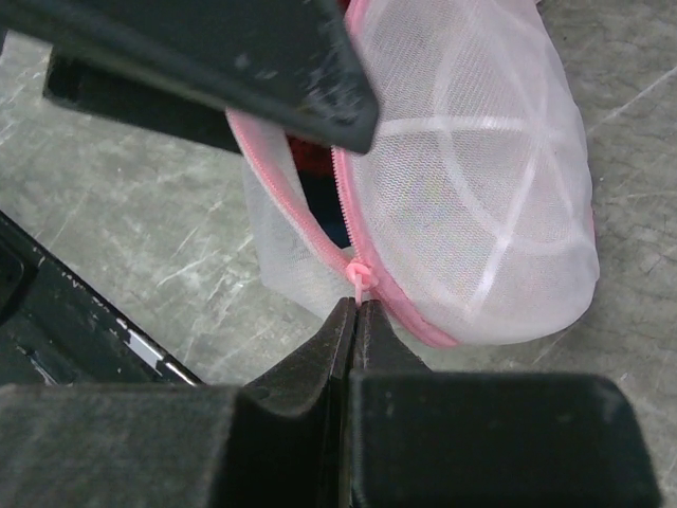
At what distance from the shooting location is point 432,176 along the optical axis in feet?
0.48

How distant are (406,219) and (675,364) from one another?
166mm

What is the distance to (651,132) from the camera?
0.23 metres

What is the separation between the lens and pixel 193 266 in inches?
12.43

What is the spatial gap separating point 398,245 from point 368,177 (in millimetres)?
23

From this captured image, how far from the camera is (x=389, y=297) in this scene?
0.14 m

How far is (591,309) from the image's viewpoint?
0.732ft

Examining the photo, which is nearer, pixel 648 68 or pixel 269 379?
pixel 269 379

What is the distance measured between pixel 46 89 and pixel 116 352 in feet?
0.70

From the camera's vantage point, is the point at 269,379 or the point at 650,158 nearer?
the point at 269,379

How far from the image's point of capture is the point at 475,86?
0.497ft

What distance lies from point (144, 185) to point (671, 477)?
362mm

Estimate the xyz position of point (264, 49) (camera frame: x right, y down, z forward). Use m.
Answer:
(-0.013, -0.037, 0.085)

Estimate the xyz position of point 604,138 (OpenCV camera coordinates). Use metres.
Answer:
(0.144, -0.063, 0.235)

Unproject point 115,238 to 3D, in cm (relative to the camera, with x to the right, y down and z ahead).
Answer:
(-15.9, -1.1, 34.4)

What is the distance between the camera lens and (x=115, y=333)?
32.7cm

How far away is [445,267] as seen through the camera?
0.15 metres

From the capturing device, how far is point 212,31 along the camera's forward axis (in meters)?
0.08

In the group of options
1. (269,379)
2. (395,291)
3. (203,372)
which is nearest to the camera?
(269,379)

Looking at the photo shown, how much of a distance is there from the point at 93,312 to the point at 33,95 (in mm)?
203

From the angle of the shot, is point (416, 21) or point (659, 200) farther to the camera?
point (659, 200)

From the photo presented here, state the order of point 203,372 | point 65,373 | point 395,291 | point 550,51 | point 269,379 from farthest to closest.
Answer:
point 65,373, point 203,372, point 550,51, point 395,291, point 269,379

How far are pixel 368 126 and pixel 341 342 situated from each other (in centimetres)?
4.8
